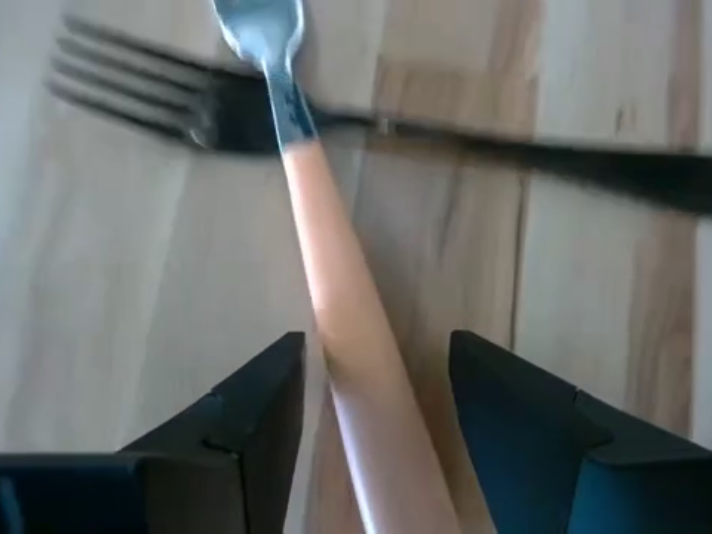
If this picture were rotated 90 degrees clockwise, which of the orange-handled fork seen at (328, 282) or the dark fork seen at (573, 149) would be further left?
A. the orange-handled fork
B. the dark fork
A.
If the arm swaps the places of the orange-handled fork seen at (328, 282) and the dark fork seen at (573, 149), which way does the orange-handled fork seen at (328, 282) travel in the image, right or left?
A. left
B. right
B.
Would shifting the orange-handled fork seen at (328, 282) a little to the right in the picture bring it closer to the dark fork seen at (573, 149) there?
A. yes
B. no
A.
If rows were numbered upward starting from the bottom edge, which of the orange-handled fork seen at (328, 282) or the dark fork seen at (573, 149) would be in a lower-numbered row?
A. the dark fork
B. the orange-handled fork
B.
